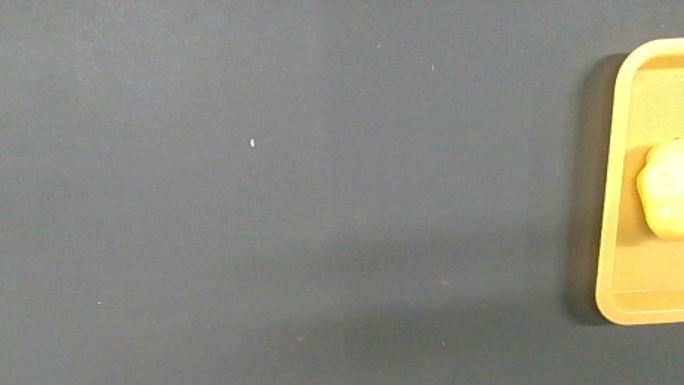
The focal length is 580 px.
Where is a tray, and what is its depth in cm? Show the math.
Position in the image: (678, 88)
Opposite edges: (669, 40), (669, 322)
Size in the image = 322 - 40 = 282 px
Physical size ~ 26.2 cm
Depth = focal length * physical size / size in the image = 580 * 26.2 / 282 = 53.9 cm
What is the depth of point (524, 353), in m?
0.592
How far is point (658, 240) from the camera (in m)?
0.557
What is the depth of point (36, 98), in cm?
52.1
